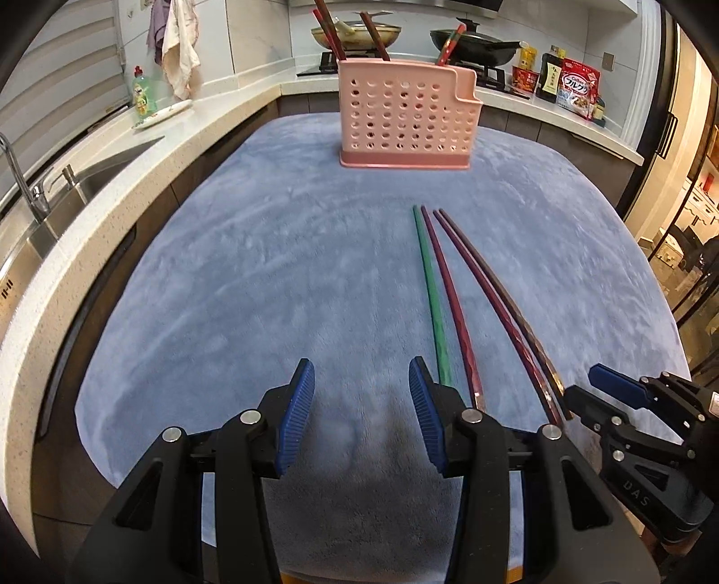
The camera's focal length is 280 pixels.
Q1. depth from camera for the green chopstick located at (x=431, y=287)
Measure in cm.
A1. 21.4 cm.

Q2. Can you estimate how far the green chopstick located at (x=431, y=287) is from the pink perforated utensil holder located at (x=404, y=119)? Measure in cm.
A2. 21.4 cm.

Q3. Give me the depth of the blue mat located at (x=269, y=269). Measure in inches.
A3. 8.9 in.

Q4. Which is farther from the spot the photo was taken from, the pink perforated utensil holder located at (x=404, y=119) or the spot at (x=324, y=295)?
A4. The pink perforated utensil holder located at (x=404, y=119).

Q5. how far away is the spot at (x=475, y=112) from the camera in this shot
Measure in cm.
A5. 27.8 cm.

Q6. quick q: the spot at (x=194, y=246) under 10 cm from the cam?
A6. No.

